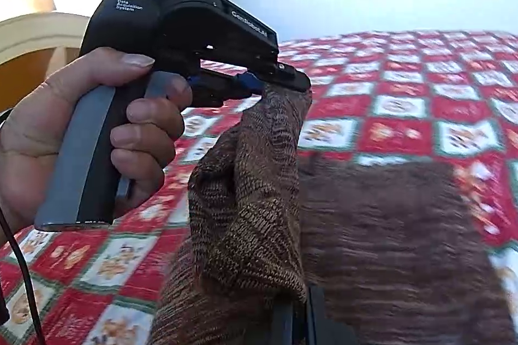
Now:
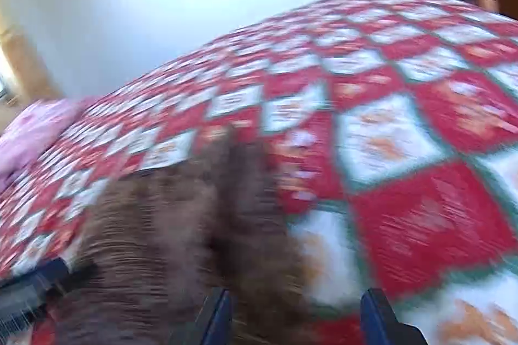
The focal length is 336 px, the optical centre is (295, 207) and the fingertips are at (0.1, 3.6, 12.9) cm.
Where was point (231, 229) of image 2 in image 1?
[442, 242]
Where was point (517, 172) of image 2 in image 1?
out of view
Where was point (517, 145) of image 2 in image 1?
out of view
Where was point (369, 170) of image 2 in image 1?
out of view
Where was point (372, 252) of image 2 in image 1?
out of view
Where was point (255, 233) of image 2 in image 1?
[464, 253]
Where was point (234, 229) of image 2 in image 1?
[447, 242]
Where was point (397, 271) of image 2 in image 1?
out of view
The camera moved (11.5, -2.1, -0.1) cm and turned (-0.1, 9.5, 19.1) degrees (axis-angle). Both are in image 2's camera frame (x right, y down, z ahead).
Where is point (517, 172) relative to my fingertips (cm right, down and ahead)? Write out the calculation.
Match in image 1: out of view, so can't triangulate
Depth ≈ 20.4 cm
Right of the camera ≈ 16.1 cm
Down from the camera ≈ -2.6 cm
Offset = (right, down, depth) − fingertips = (16.1, -2.6, 20.4) − (0.1, 3.6, 12.9) = (16.0, -6.2, 7.5) cm
Would closing now pinch that exact spot? no
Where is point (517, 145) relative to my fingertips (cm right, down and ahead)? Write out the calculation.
Match in image 1: out of view, so can't triangulate
Depth ≈ 22.3 cm
Right of the camera ≈ 17.8 cm
Down from the camera ≈ -5.0 cm
Offset = (right, down, depth) − fingertips = (17.8, -5.0, 22.3) − (0.1, 3.6, 12.9) = (17.7, -8.6, 9.4) cm
Would closing now pinch that exact spot? no
